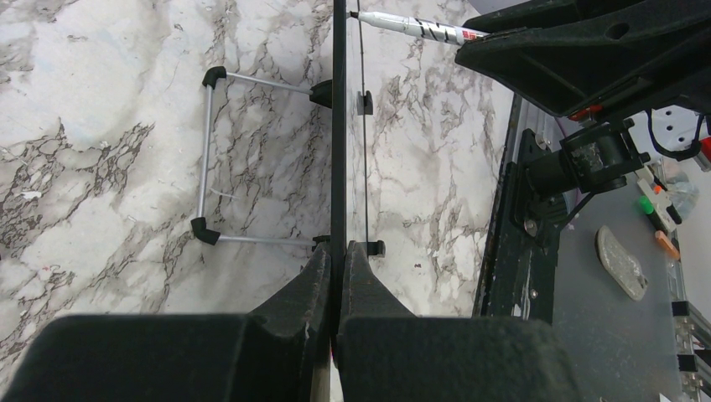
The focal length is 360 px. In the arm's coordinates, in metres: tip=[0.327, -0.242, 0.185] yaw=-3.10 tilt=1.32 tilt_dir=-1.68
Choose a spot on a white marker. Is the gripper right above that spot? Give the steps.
White marker: at (421, 28)
Going straight down, the gripper lands at: (237, 302)
Offset right in the picture ≈ 0.042 m
Offset up in the picture ≈ 0.135 m
Picture right, in the arm's axes = (cos(yaw), sin(yaw)) = (cos(-3.10), sin(-3.10)) = (-0.999, -0.042)
Picture up, in the arm's axes = (-sin(yaw), cos(yaw)) = (0.042, -0.999)
Move = offset right × picture right + offset up × picture up = 0.042 × (-0.999, -0.042) + 0.135 × (0.042, -0.999) = (-0.036, -0.137) m
New position = tip + move = (0.327, -0.242) + (-0.036, -0.137) = (0.291, -0.379) m
Length of the move = √((-0.036)² + (-0.137)²) = 0.142 m
Lined up (within 0.02 m)? 0.142 ≥ 0.02, so no
